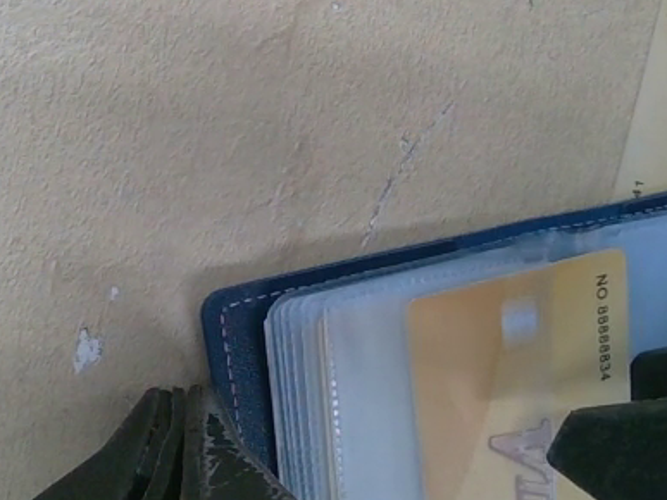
pixel 28,237 depth value: 132mm
nearer item, pixel 571,30 vs pixel 283,107: Pixel 283,107
pixel 519,443 distance from viewpoint: 172mm
